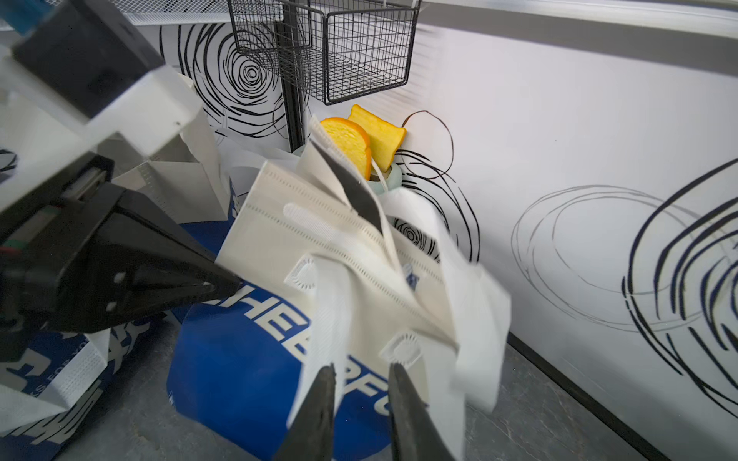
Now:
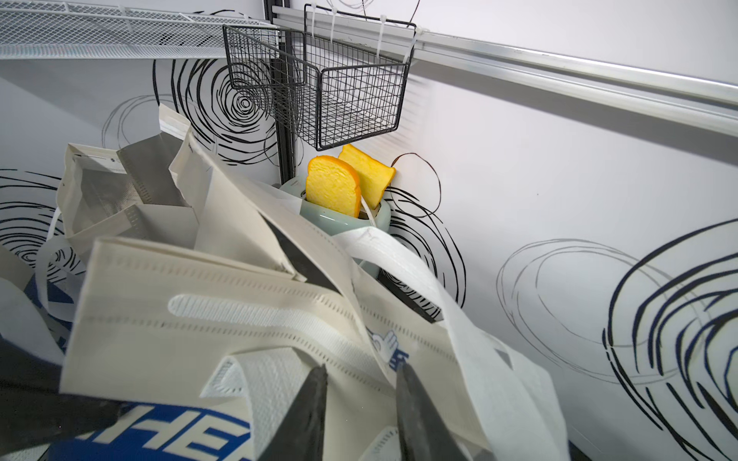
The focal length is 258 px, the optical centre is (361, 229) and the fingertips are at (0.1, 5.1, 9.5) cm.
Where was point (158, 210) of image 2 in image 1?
[167, 166]
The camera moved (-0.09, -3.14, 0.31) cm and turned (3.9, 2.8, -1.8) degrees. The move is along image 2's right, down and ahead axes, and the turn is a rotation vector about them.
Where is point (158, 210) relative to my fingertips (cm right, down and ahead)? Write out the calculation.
Same point in image 1: (167, 166)
Lens distortion: small, but non-square pixels can throw off triangulation
Estimated depth ≈ 25.7 cm
Right of the camera ≈ -20.3 cm
Down from the camera ≈ -1.7 cm
Offset = (right, down, depth) - fingertips = (-20.3, -1.7, 25.7) - (0.1, 5.1, 9.5) = (-20.4, -6.8, 16.2) cm
Would closing now pinch that exact spot? no
